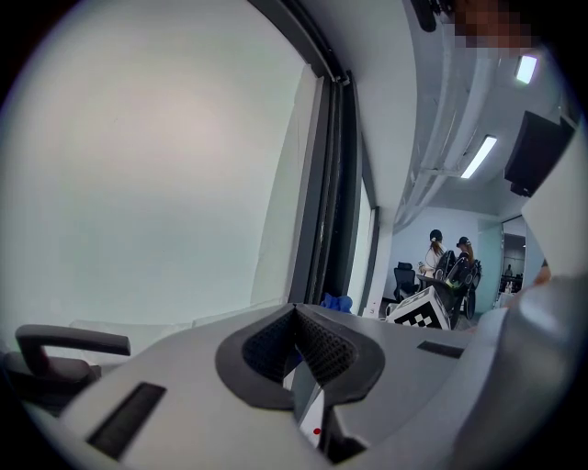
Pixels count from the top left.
Query: Which is the more faraway one, the point at <250, 144> or the blue cloth at pixel <335, 301>?
Result: The blue cloth at pixel <335, 301> is further away.
Query: The point at <269, 109> or the point at <365, 165>, farther from camera?
Result: The point at <365, 165> is farther.
Query: The point at <218, 300> and the point at <320, 208>: which one is nearer to the camera?
Result: The point at <218, 300>.
Query: Depth to the point at <277, 263>, please.
Result: Maybe 270 millimetres.
Query: how far the blue cloth at pixel <335, 301> from the point at <218, 300>
Result: My estimate is 205 millimetres.
Query: Could you estimate how far the point at <312, 151> is from the camera?
Result: 304 millimetres, roughly.
